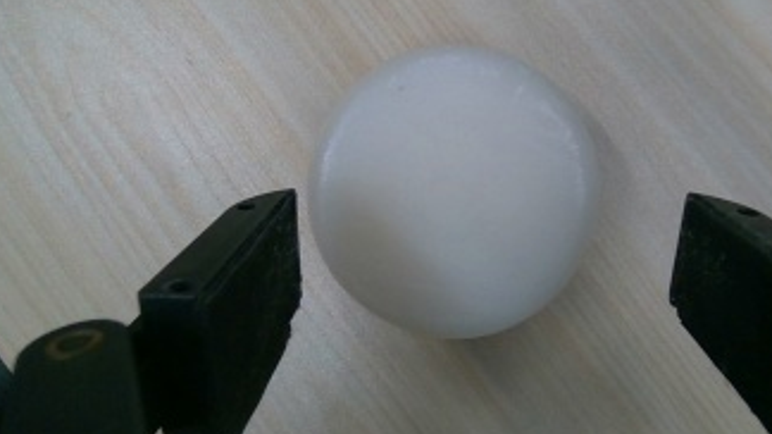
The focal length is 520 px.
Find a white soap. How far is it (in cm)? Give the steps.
Position in the image: (451, 187)
Endpoints: (417, 329), (492, 51)
Apparent size = √((492 − 417)² + (329 − 51)²) = 288 px
Real size ≈ 6.1 cm
Depth = focal length × real size ÷ apparent size = 520 × 6.1 ÷ 288 = 11.0 cm
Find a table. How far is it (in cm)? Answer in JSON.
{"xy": [110, 39], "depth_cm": 14.4}
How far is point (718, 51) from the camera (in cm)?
14.2
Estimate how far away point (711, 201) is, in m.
0.089
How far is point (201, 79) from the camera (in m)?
0.144
